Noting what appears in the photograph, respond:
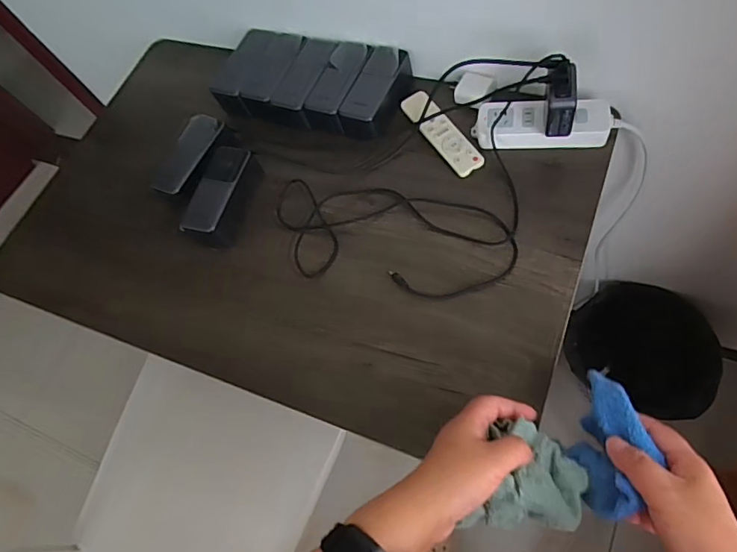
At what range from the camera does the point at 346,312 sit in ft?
1.92

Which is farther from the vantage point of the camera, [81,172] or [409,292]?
[81,172]

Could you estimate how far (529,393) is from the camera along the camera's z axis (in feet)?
1.68

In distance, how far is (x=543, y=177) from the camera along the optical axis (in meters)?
0.61

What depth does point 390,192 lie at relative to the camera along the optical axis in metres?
0.64

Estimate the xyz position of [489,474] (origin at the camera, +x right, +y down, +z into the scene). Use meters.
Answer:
(0.091, 0.148, 0.361)

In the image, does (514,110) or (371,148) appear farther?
(371,148)

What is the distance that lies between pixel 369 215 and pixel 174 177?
27.4cm

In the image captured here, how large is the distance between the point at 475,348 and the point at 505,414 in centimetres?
11.7

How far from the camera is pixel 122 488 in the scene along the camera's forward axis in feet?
2.94

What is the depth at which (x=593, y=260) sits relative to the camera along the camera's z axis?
0.89 meters

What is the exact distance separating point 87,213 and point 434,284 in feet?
1.61

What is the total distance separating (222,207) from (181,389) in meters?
0.43

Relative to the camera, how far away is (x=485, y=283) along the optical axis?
22.05 inches

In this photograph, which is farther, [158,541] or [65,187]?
[158,541]

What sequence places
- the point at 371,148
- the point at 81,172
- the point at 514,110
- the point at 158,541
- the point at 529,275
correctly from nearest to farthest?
1. the point at 529,275
2. the point at 514,110
3. the point at 371,148
4. the point at 81,172
5. the point at 158,541

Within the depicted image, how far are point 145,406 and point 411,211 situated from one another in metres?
0.62

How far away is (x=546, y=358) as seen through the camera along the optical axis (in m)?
0.51

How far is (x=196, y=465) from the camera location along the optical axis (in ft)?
3.07

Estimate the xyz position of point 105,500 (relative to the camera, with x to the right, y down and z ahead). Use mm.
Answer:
(-448, 386, 884)

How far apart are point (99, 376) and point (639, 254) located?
5.188 feet

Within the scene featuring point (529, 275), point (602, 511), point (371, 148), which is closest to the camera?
point (602, 511)

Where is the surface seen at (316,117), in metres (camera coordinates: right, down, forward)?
(-0.072, -0.224, 0.701)
